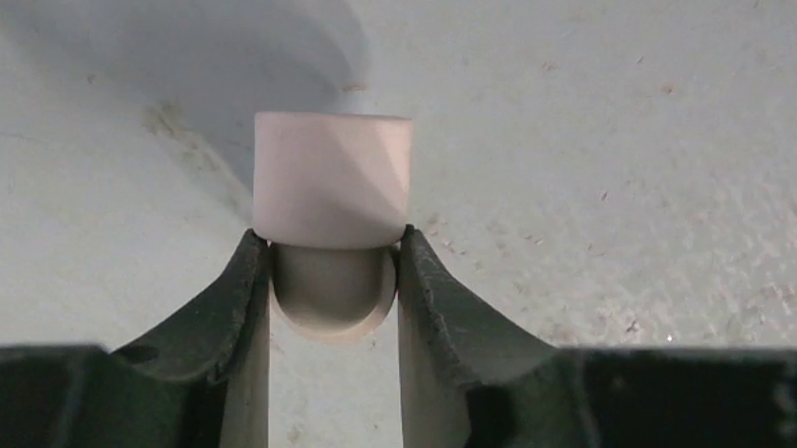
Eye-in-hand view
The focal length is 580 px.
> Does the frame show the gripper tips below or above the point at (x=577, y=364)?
Above
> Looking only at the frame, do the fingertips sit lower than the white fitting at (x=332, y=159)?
Yes
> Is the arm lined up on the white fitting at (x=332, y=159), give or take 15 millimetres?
No
